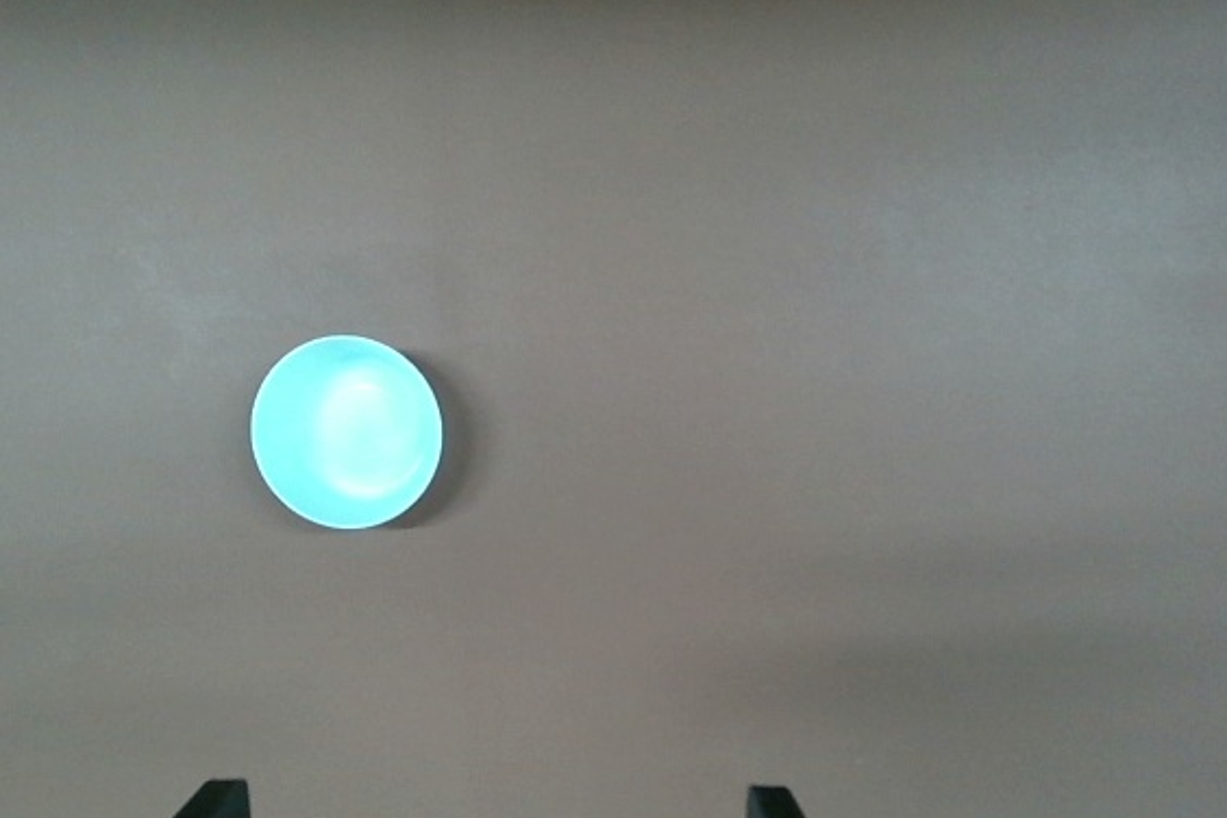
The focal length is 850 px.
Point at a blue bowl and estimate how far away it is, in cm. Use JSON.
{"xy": [344, 434], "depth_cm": 55.9}
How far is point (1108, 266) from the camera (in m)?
0.54
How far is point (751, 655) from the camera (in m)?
0.57
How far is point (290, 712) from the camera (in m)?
0.59
